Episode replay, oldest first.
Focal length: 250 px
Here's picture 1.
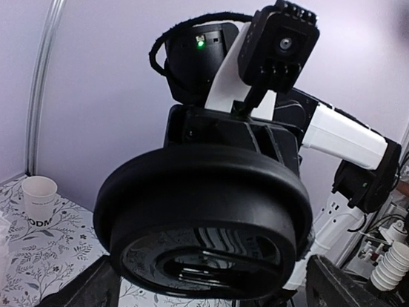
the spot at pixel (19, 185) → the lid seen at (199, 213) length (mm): 781
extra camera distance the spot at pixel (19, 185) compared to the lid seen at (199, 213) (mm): 547
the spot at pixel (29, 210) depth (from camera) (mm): 478
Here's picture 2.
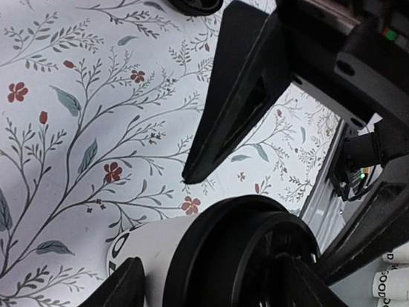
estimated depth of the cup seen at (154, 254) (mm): 97
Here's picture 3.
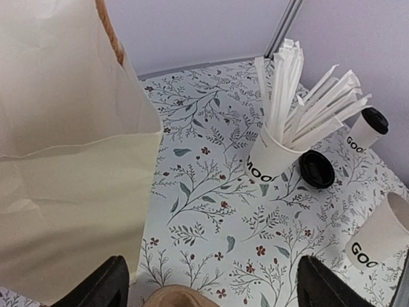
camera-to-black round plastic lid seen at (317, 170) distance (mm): 507
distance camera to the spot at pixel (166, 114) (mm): 493
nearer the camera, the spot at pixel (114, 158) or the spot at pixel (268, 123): spot at pixel (114, 158)
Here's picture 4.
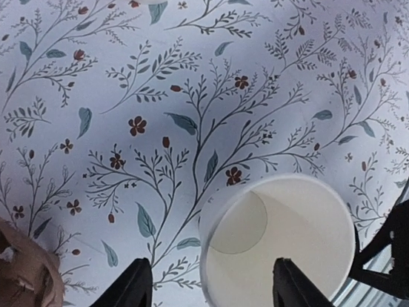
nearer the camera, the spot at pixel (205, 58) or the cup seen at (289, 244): cup seen at (289, 244)
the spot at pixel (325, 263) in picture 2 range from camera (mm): 92
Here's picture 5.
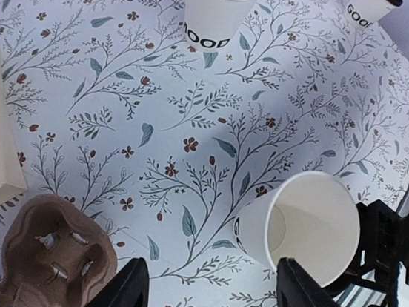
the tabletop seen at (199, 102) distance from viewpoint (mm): 292
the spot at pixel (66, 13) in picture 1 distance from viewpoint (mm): 583
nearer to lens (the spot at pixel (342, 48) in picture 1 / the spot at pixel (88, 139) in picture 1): spot at pixel (342, 48) in picture 1
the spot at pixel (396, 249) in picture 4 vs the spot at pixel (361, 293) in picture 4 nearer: spot at pixel (396, 249) in picture 4
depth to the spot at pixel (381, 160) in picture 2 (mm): 363
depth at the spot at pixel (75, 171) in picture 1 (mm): 698
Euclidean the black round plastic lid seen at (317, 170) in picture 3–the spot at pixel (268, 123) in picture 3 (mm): 222
